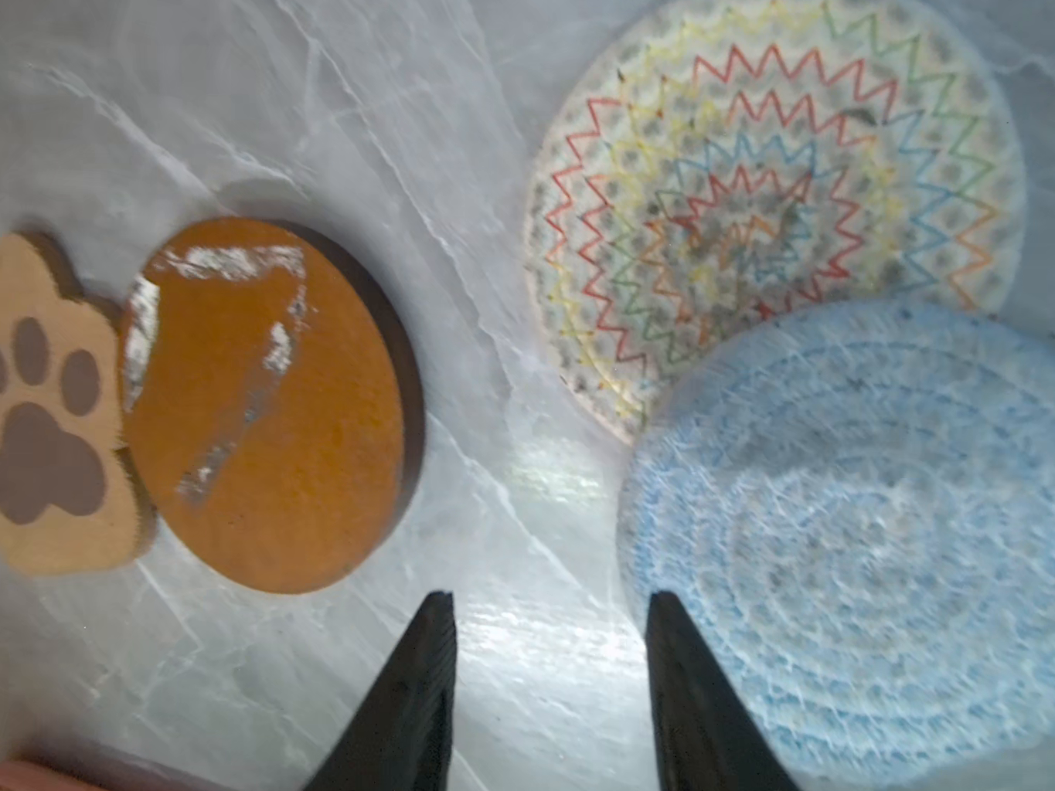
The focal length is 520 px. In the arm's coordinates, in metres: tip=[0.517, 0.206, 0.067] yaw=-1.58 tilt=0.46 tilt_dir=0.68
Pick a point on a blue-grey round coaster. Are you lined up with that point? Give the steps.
Blue-grey round coaster: pixel (889, 504)
Spot straight below the gripper: (607, 502)
Offset right in the picture ~ 0.064 m
Offset up in the picture ~ 0.012 m
Picture right, in the arm's axes = (cos(yaw), sin(yaw)) = (cos(-1.58), sin(-1.58)) = (-0.009, -1.000)
Picture up, in the arm's axes = (-sin(yaw), cos(yaw)) = (1.000, -0.009)
Move = offset right * picture right + offset up * picture up = 0.064 * (-0.009, -1.000) + 0.012 * (1.000, -0.009) = (0.011, -0.064) m
New position = tip + move = (0.517, 0.206) + (0.011, -0.064) = (0.528, 0.142) m
Length of the move = sqrt(0.011**2 + (-0.064)**2) = 0.065 m
Lined up (within 0.02 m)? 0.065 >= 0.02, so no
